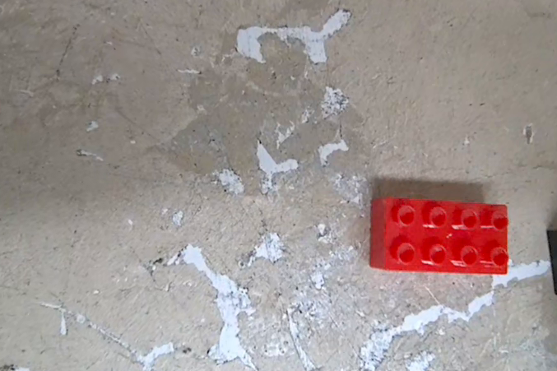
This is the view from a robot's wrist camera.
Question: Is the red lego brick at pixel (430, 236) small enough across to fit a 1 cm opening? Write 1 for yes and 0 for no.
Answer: 0

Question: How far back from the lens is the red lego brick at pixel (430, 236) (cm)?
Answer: 25.9 cm

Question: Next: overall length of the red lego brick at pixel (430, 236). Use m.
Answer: 0.067 m

